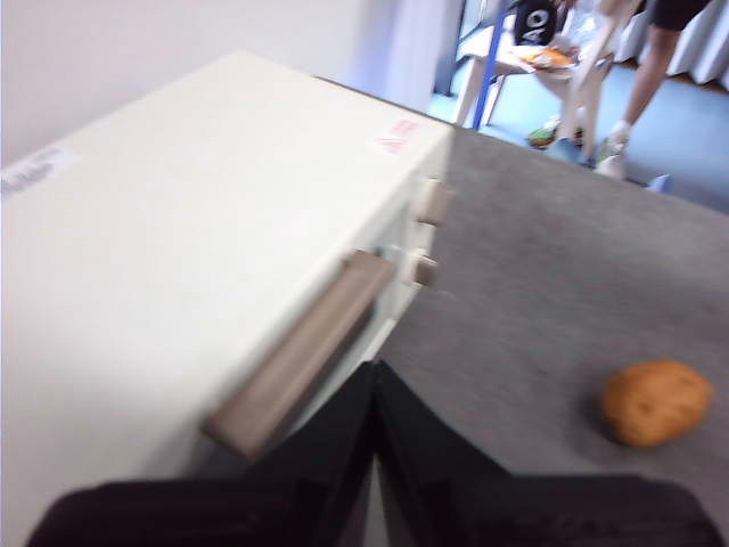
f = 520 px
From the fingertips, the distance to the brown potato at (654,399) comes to 0.369 m.
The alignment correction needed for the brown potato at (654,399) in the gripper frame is 0.221 m to the right and 0.166 m down.
